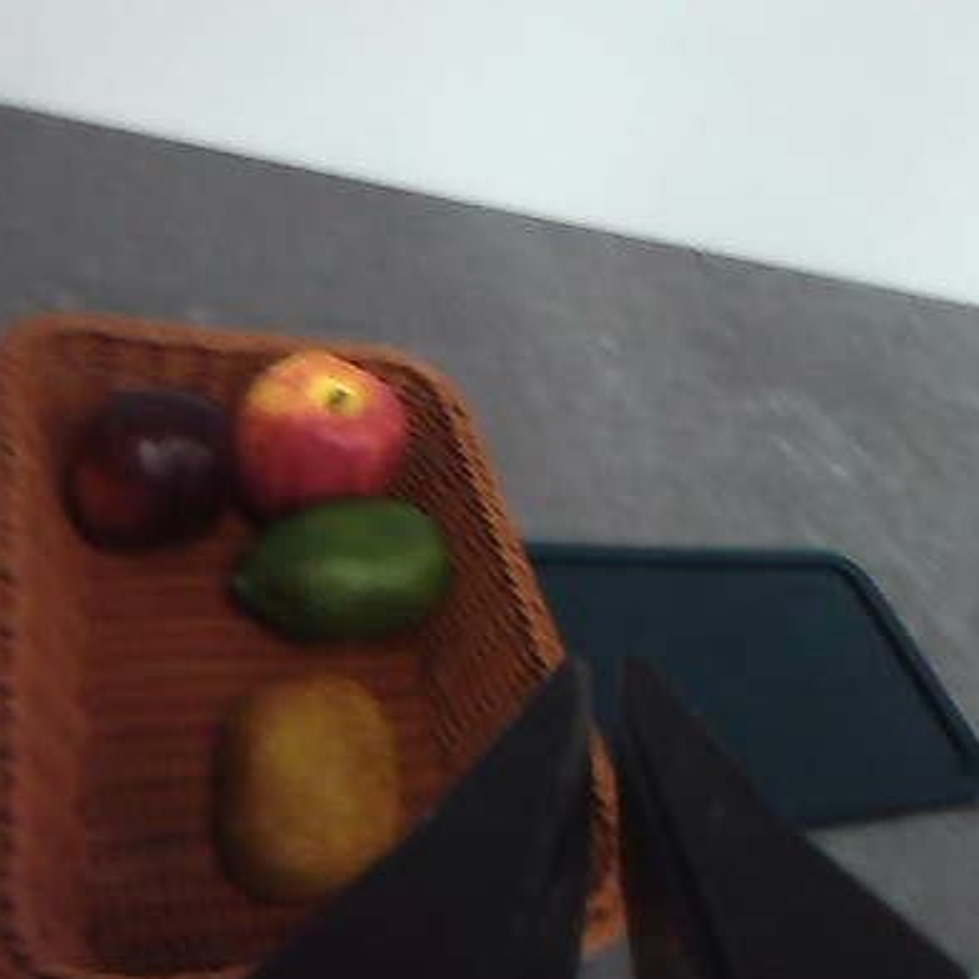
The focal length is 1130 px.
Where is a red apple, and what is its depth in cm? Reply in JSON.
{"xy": [316, 429], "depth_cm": 45.7}
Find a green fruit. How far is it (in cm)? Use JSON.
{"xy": [341, 569], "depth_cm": 42.9}
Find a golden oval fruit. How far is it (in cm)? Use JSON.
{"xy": [306, 787], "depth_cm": 35.3}
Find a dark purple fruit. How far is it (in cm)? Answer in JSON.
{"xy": [148, 466], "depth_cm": 42.6}
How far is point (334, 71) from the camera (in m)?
0.75
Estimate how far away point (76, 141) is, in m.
0.69
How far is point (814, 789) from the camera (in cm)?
51.3
